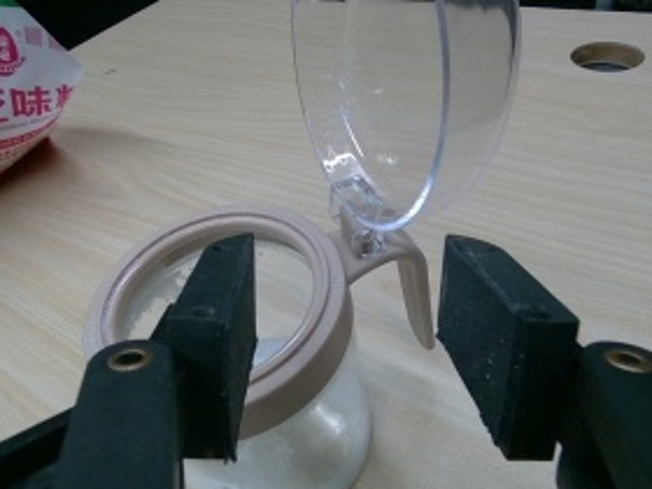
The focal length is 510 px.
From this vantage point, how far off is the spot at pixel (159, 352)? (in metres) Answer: Close to 0.069 m.
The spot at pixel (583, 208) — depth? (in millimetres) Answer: Depth: 279 mm.
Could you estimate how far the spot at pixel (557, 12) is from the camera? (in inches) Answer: Looks like 18.0 in.
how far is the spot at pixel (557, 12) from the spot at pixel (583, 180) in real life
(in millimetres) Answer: About 241 mm apart.
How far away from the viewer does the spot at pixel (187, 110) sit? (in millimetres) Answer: Somewhere near 430 mm.
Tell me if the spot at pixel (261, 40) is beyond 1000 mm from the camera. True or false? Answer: False
